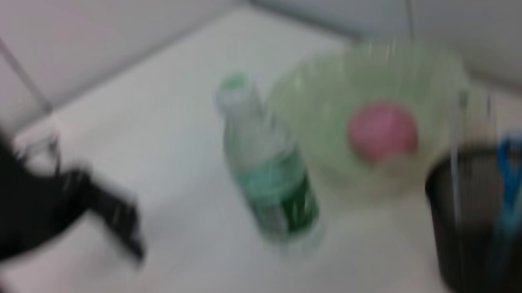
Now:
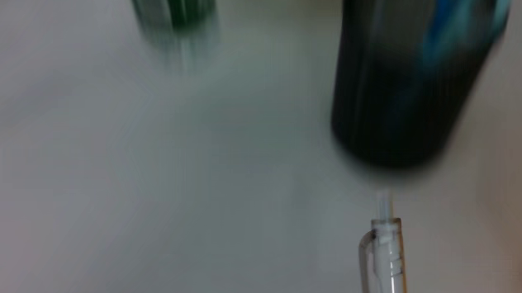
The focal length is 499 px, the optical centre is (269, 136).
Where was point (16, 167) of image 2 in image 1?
out of view
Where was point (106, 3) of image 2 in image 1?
[231, 221]
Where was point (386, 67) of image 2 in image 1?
[479, 244]
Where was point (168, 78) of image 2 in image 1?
[294, 275]
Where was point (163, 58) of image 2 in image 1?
[285, 258]
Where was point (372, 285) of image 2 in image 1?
out of view
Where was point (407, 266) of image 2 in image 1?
out of view
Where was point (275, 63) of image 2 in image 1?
[379, 245]
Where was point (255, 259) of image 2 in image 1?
out of view
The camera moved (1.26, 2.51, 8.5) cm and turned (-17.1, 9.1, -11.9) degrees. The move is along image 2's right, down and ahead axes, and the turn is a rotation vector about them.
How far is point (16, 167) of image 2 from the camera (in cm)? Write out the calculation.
Match in image 1: out of view, so can't triangulate
Depth by eye: about 32.8 cm
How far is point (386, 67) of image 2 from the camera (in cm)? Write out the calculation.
Match in image 1: (479, 244)
Lens distortion: small
With the camera's turn undone = (479, 244) rotated by (17.1, -9.1, 11.9) degrees = (377, 122)
Disparity in y = 122 - 67 = 55 px
Pixels from centre = 122 - 136 = -14 px
Depth = (focal length * move down - pixels from centre * move ahead) / disparity = (499 * 2.51 - (-14) * 8.5) / 55 = (1252.49 - (-119)) / 55 = 1371.49 / 55 = 24.9 cm
